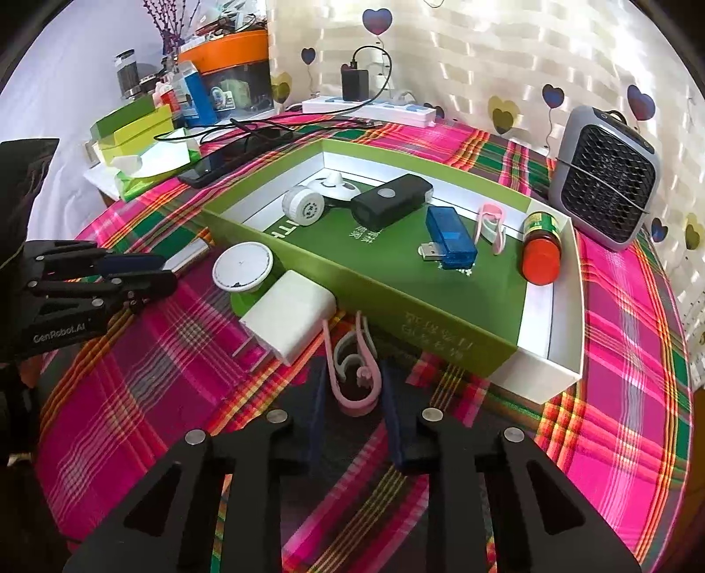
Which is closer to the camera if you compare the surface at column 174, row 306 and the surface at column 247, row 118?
surface at column 174, row 306
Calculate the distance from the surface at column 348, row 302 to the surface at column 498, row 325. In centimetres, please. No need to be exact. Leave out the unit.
9
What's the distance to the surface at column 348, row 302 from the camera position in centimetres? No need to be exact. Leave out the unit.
14
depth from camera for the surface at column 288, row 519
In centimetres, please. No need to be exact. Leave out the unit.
8
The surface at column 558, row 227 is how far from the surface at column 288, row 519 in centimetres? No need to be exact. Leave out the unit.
25
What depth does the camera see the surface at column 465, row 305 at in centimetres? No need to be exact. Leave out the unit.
15
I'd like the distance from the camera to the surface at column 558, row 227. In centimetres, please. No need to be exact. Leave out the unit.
16
